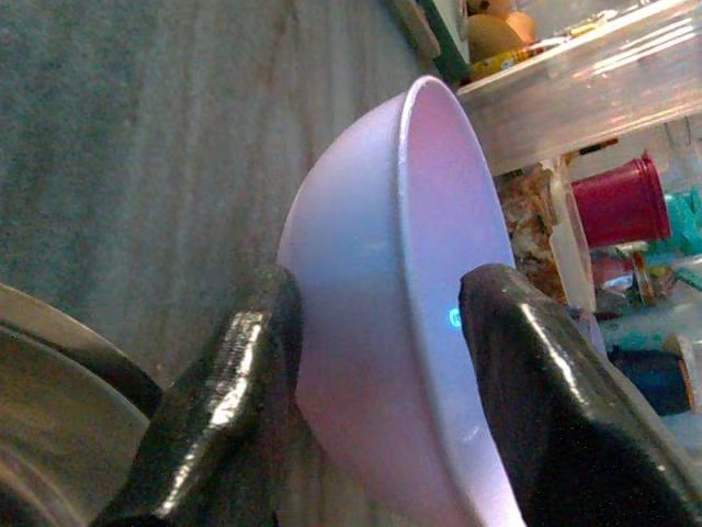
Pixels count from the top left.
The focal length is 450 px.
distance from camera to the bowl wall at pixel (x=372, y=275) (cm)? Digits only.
9.7

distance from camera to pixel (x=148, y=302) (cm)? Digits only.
10.3

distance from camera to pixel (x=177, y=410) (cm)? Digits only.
6.1

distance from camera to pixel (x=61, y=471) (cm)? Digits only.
7.8

